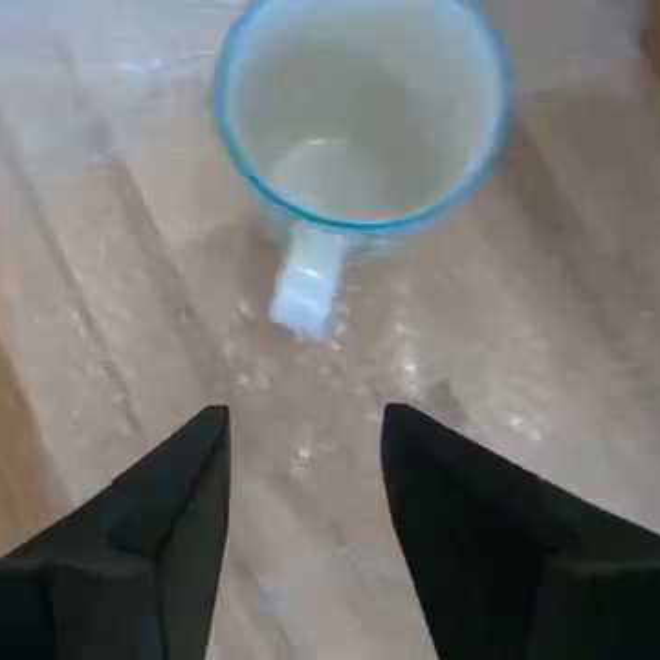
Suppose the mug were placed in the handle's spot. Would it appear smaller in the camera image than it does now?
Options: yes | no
no
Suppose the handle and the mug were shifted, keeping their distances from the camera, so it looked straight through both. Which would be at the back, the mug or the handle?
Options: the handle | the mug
the mug
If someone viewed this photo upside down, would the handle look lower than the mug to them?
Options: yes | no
no
